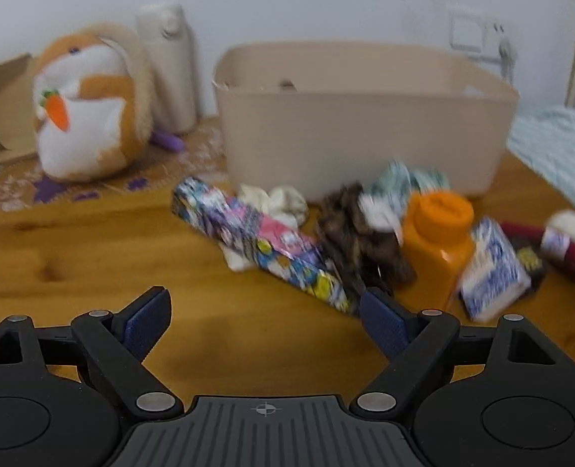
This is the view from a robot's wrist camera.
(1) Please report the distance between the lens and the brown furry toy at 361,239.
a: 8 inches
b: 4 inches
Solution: a
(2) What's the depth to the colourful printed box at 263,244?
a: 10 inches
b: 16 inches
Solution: a
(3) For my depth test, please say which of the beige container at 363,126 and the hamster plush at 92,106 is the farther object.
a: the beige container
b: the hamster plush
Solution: b
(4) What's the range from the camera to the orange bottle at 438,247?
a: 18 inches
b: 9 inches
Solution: b
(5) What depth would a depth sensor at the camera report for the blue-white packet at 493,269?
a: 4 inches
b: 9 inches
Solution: b
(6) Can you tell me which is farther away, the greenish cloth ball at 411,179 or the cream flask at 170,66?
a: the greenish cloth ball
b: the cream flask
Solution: b
